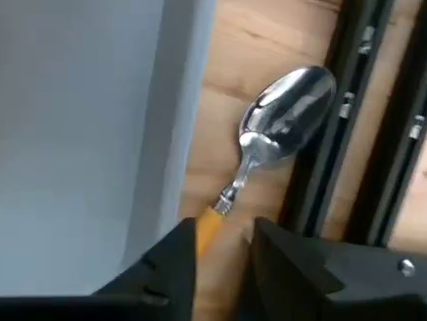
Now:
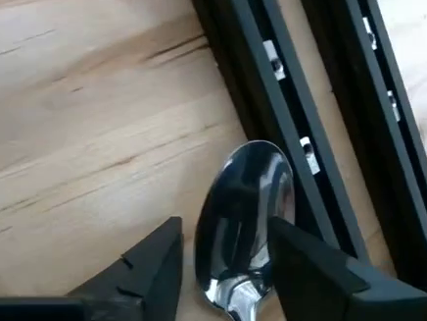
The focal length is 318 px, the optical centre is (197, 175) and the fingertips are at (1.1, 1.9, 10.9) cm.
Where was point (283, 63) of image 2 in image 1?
[370, 46]
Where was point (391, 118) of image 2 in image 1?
[407, 130]
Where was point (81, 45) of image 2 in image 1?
out of view
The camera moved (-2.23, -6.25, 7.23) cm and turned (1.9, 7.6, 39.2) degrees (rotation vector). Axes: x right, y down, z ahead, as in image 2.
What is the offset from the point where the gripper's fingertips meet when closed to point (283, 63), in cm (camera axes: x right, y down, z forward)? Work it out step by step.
In image 1: (370, 46)
Lens distortion: small
With the camera's turn undone = (370, 46) rotated by (-1.9, -7.6, -39.2) degrees = (212, 0)
Disparity in x = 212 - 283 = -71 px
Pixels from centre = 212 - 197 = 15 px
Depth = (focal length · move right - pixels from centre · move ahead) / disparity = (318 · (-2.23) - 15 · 7.23) / (-71) = (-709.14 - 108.45) / (-71) = -817.59 / (-71) = 11.5 cm
Right of the camera = (x - centre x) · depth / focal length = (283 - 197) · 11.5 / 318 = 3.1 cm
Down from the camera = (y - centre y) · depth / focal length = (63 - 175) · 11.5 / 318 = -4.1 cm
From the fingertips = (right, down, depth) - fingertips = (3.1, -4.1, 11.5) - (1.1, 1.9, 10.9) = (2.0, -6.0, 0.6) cm
Between the fingers? no
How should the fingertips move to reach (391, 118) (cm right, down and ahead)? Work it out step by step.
In image 1: (407, 130)
Lens distortion: small
With the camera's turn undone = (407, 130) rotated by (-1.9, -7.6, -39.2) degrees = (287, 42)
Disparity in x = 287 - 391 = -104 px
Pixels from centre = 287 - 197 = 90 px
Depth = (focal length · move right - pixels from centre · move ahead) / disparity = (318 · (-2.23) - 90 · 7.23) / (-104) = (-709.14 - 650.7) / (-104) = -1359.84 / (-104) = 13.1 cm
Right of the camera = (x - centre x) · depth / focal length = (391 - 197) · 13.1 / 318 = 8.0 cm
Down from the camera = (y - centre y) · depth / focal length = (118 - 175) · 13.1 / 318 = -2.3 cm
From the fingertips = (right, down, depth) - fingertips = (8.0, -2.3, 13.1) - (1.1, 1.9, 10.9) = (6.9, -4.2, 2.2) cm
Between the fingers? no
